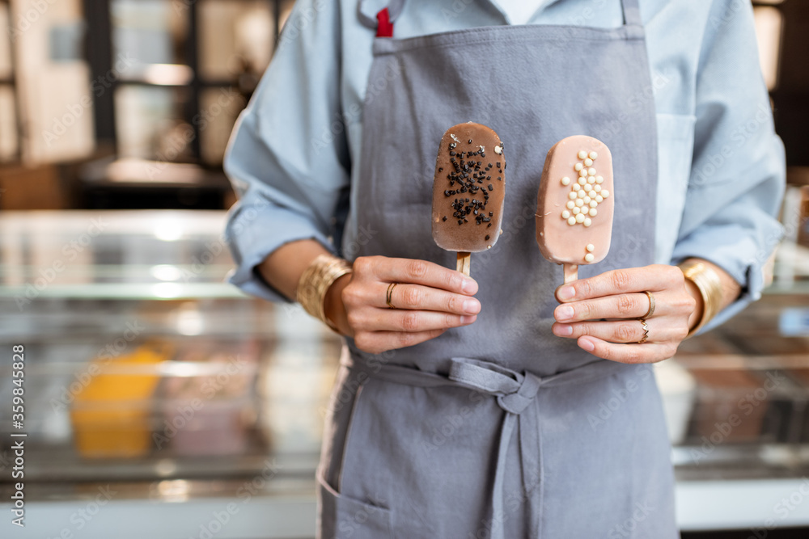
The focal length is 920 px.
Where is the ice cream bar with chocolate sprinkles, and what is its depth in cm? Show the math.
Position in the image: (468, 191)
Endpoints: (462, 271), (472, 122)
Span in the image = sqrt((472 - 462)^2 + (271 - 122)^2) = 149 px
True span ≈ 11.4 cm
Depth = focal length * true span / span in the image = 920 * 11.4 / 149 = 70.4 cm
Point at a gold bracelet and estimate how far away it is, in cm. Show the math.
Position in the image: (319, 284)
Endpoints: (309, 313), (331, 254)
Span in the image = sqrt((331 - 309)^2 + (313 - 254)^2) = 63 px
True span ≈ 5.4 cm
Depth = focal length * true span / span in the image = 920 * 5.4 / 63 = 78.9 cm
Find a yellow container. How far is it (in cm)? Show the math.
Position in the image: (117, 405)
Endpoints: (92, 456), (147, 344)
Span in the image = sqrt((147 - 92)^2 + (456 - 344)^2) = 125 px
True span ≈ 16.6 cm
Depth = focal length * true span / span in the image = 920 * 16.6 / 125 = 122.2 cm
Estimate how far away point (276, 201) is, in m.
0.847
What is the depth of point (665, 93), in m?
0.752
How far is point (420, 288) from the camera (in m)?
0.696
